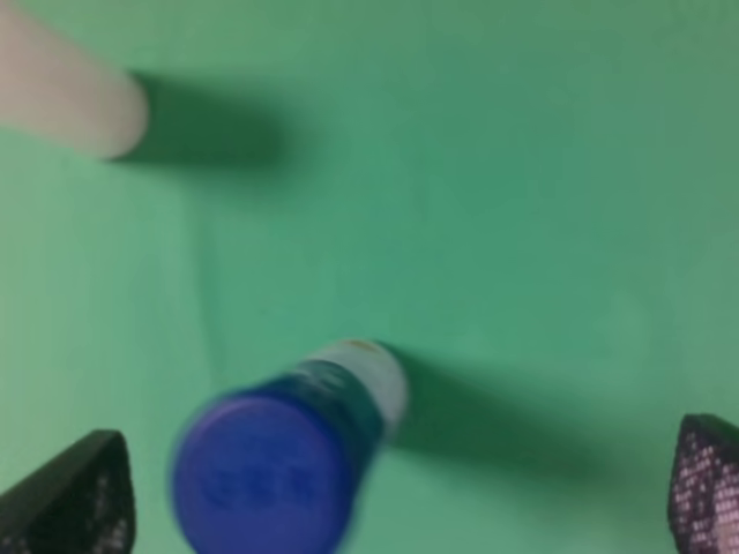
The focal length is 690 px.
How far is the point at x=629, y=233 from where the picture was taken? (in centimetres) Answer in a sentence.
The depth of the point at x=629, y=233 is 33.3 centimetres.
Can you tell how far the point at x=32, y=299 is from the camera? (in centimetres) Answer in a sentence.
The point at x=32, y=299 appears at a camera distance of 38.3 centimetres.
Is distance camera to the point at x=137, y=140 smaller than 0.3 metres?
no
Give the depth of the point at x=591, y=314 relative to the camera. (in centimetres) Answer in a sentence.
Along the camera's viewing axis, the point at x=591, y=314 is 33.4 centimetres out.
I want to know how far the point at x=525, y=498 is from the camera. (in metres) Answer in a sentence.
From where the picture was taken, the point at x=525, y=498 is about 0.335 metres away.
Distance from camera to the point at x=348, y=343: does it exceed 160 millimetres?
yes
